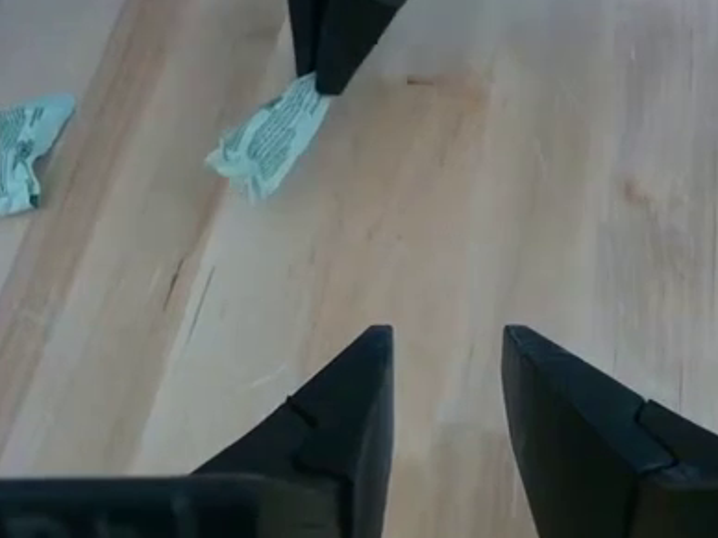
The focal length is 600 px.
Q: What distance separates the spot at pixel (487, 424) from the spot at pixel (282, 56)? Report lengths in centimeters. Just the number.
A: 16.2
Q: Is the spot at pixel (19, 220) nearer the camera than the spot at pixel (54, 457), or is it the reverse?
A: spot at pixel (54, 457)
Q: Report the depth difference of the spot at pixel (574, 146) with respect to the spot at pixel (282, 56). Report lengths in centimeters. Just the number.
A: -3.5
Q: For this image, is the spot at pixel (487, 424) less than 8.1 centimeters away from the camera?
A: no
